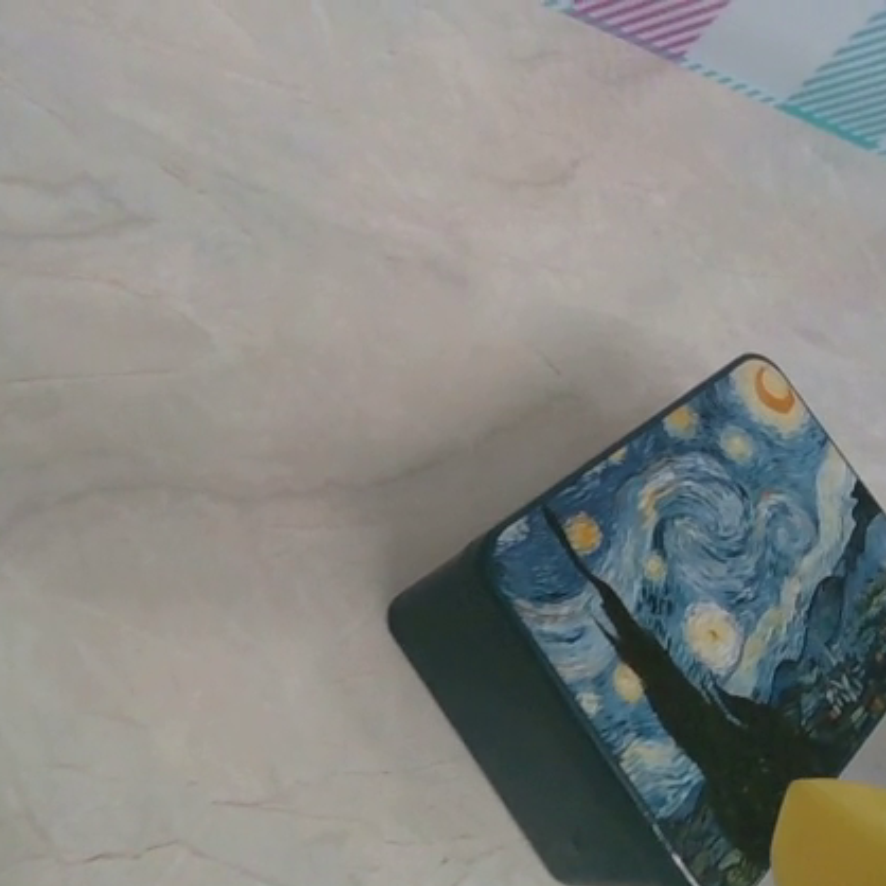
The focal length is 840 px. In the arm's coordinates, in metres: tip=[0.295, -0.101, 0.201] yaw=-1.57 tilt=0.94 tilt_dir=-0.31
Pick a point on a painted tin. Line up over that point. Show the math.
Painted tin: at (723, 615)
Spot straight below the gripper: (114, 866)
Gap right in the image ≈ 0.174 m
Gap up in the image ≈ 0.074 m
Image right, in the arm's axes = (cos(yaw), sin(yaw)) = (cos(-1.57), sin(-1.57)) = (0.001, -1.000)
Image up, in the arm's axes = (-sin(yaw), cos(yaw)) = (1.000, 0.001)
Move = gap right · image right + gap up · image up = 0.174 · (0.001, -1.000) + 0.074 · (1.000, 0.001) = (0.074, -0.174) m
Target = tip + move = (0.295, -0.101) + (0.074, -0.174) = (0.369, -0.275) m
Length of the move = √(0.074² + (-0.174)²) = 0.189 m
Lined up before the move (within 0.02 m)? 0.189 ≥ 0.02, so no
